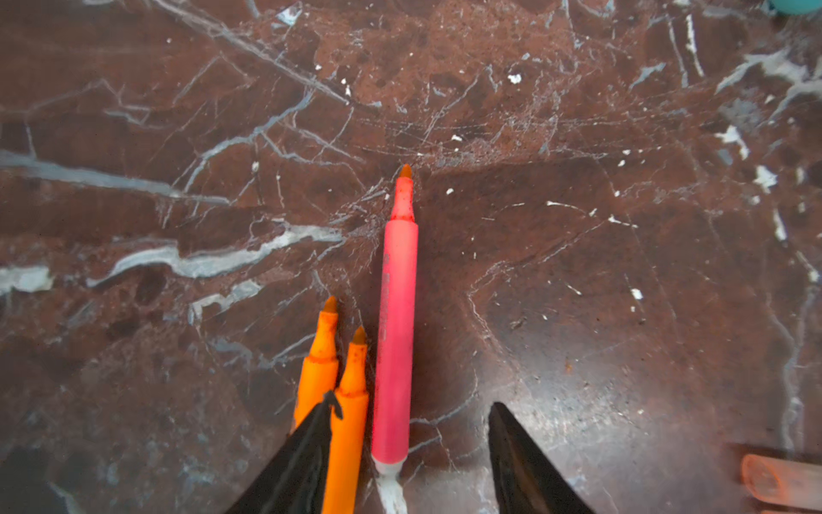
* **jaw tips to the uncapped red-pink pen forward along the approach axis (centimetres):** 3.4
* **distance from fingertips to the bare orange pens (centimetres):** 4.8
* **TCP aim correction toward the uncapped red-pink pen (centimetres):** 0.5 to the left / 0.3 up
